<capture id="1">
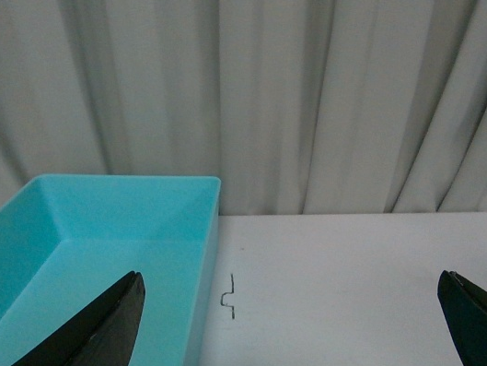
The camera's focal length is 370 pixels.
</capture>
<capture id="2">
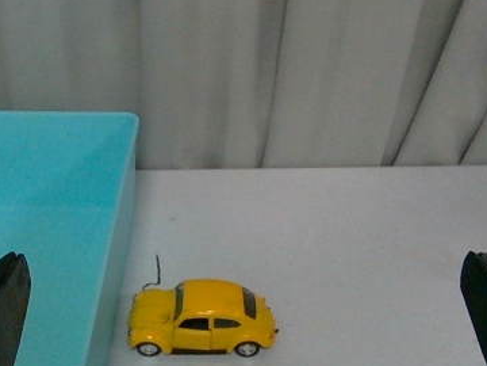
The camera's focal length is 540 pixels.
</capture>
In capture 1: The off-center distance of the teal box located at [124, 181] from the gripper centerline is 17.2 cm left.
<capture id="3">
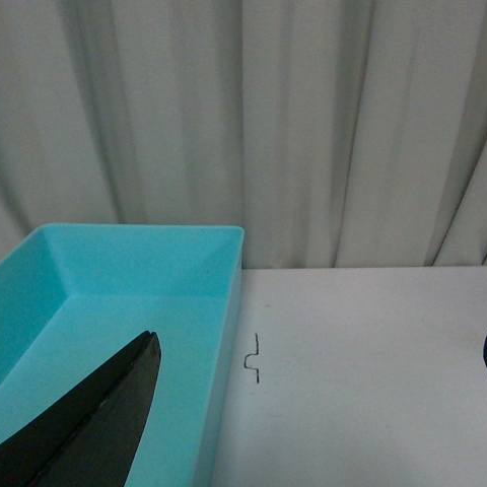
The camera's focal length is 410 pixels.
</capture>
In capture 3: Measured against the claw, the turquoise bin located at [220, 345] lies left.
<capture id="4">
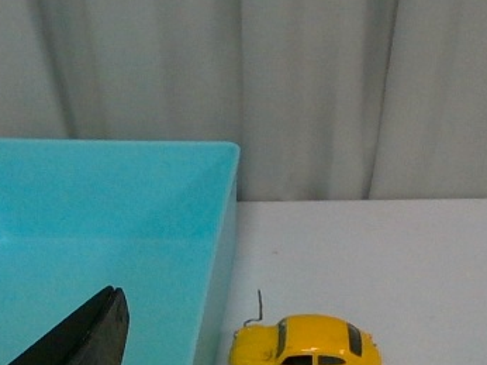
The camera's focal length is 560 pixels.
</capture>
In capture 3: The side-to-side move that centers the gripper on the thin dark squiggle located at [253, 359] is 3.6 cm left.
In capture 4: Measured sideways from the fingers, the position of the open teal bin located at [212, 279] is 5.7 cm left.
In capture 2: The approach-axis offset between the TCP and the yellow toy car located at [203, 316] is 17.9 cm.
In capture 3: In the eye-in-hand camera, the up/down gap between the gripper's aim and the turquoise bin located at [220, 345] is 15.5 cm down.
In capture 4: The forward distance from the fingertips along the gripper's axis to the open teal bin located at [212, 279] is 17.8 cm.
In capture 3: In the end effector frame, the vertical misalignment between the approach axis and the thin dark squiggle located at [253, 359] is 24.6 cm down.
